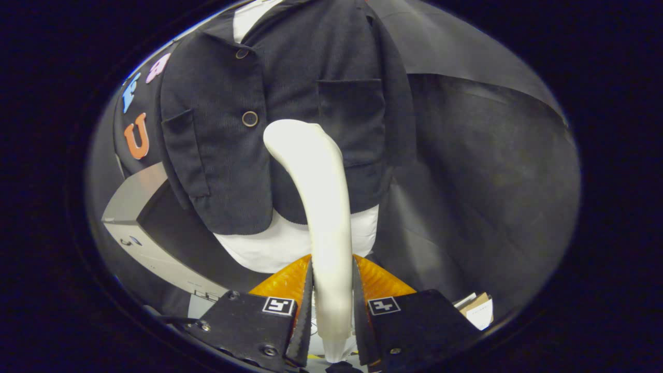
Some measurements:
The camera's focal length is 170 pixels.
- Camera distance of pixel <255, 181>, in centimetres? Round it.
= 16
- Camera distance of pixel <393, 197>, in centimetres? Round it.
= 75
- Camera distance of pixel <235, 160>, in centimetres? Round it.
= 15
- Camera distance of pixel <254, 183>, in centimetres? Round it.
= 16
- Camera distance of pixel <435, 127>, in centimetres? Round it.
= 39
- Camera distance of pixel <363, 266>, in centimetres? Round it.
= 11
